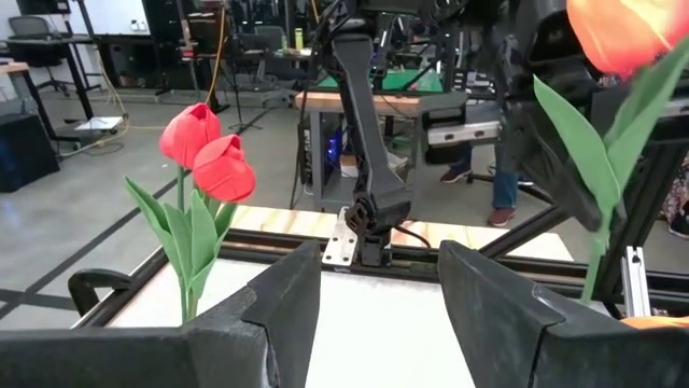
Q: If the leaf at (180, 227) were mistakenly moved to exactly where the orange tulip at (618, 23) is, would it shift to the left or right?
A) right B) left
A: A
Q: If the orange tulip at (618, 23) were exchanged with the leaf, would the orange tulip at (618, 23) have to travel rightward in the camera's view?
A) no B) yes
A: A
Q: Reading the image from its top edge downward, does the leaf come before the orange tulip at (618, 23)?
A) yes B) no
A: B
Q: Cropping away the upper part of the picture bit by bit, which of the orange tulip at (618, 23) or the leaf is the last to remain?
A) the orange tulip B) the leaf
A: B
